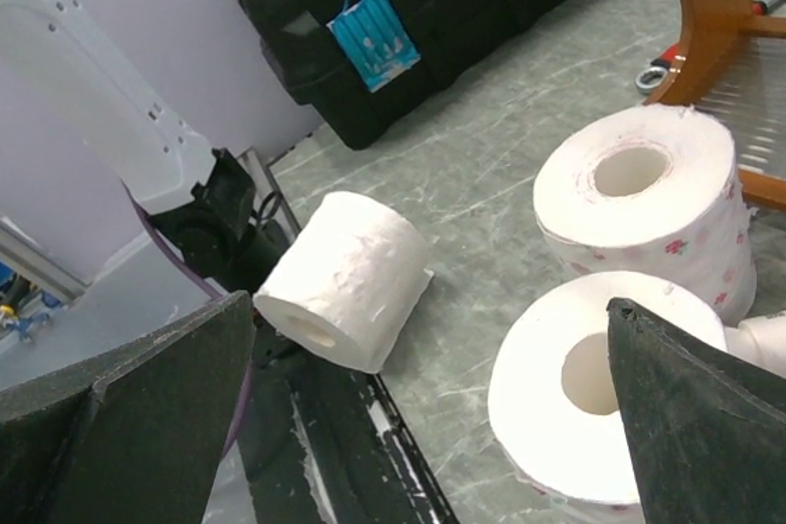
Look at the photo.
<question>Scanning this photo from top to bottom, which do you reach first, the plain white roll @ (x=636, y=191) or the white paper towel roll @ (x=336, y=297)?</question>
<answer>the plain white roll</answer>
<question>If a pointer moved straight across the picture from left to right, would it pass the plain white roll @ (x=636, y=191) before the white paper towel roll @ (x=336, y=297)?</question>
<answer>no</answer>
<question>If a gripper meant to grasp the leftmost of the plain white roll @ (x=636, y=191) or the white paper towel roll @ (x=336, y=297) in the image slipped onto the other one, which did it end up grasping?</question>
<answer>the plain white roll</answer>
<question>Trimming the picture strip by strip from its top, does the plain white roll @ (x=636, y=191) survive longer than the white paper towel roll @ (x=336, y=297)?</question>
<answer>no</answer>
